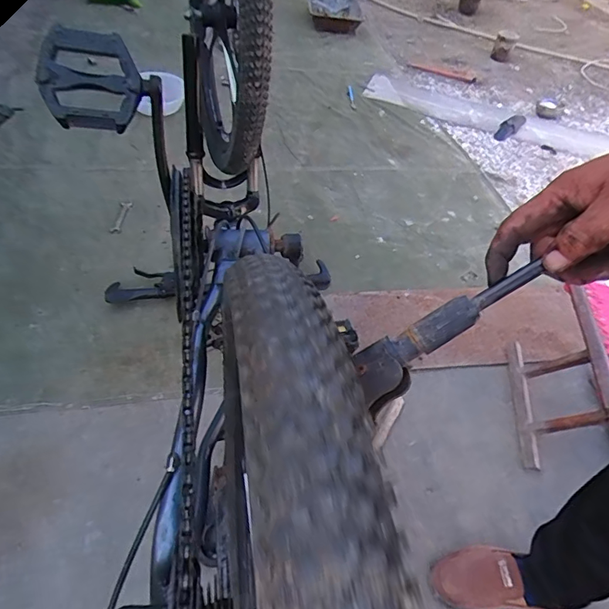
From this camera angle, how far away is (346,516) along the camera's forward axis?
13.2 centimetres

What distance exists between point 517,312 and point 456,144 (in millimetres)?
975

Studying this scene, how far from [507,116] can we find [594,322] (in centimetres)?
155.6

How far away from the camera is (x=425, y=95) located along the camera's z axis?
7.180 ft

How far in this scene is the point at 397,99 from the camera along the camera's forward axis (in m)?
2.118

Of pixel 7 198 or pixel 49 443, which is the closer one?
pixel 49 443

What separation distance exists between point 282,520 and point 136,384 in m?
0.953

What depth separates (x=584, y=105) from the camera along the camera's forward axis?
2.250 metres

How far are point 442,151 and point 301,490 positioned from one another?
6.277 ft

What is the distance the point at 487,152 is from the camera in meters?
1.880

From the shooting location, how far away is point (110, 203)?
4.688 ft

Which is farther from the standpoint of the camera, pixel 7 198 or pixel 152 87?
pixel 7 198

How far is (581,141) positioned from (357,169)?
44.09 inches

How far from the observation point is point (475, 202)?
1.621 meters

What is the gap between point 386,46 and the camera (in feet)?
7.971

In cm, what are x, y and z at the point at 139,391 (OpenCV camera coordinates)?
(-35.8, 18.8, 100.2)

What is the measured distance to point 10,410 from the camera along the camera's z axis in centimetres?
93.4

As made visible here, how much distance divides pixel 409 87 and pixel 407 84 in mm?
25

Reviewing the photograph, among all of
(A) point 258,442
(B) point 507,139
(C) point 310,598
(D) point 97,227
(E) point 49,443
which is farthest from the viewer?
(B) point 507,139

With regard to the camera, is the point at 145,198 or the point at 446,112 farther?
the point at 446,112

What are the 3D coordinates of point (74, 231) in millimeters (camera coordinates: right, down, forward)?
(-658, -210, 1320)

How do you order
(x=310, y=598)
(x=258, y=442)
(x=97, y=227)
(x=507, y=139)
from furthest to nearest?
(x=507, y=139), (x=97, y=227), (x=258, y=442), (x=310, y=598)

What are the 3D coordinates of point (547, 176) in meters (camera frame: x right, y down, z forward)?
(0.963, -0.505, 1.807)
